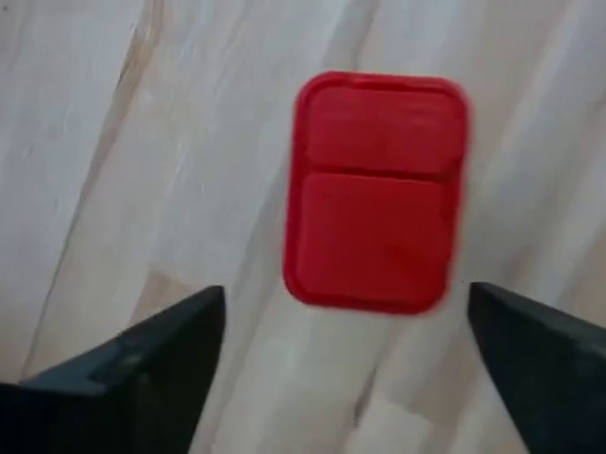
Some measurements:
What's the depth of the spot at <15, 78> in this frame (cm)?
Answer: 20.2cm
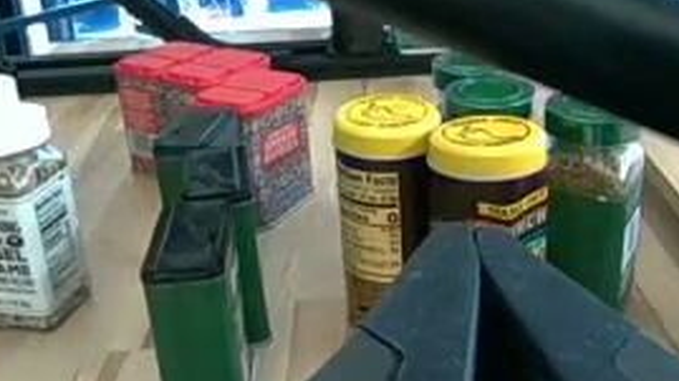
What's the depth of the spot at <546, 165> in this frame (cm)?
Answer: 33.0cm
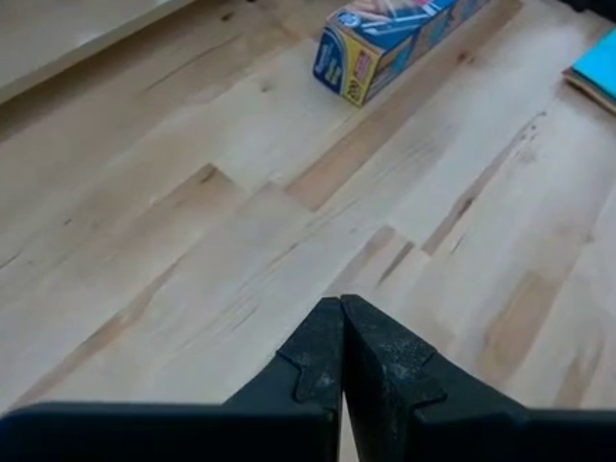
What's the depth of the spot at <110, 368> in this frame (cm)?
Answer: 26.2cm
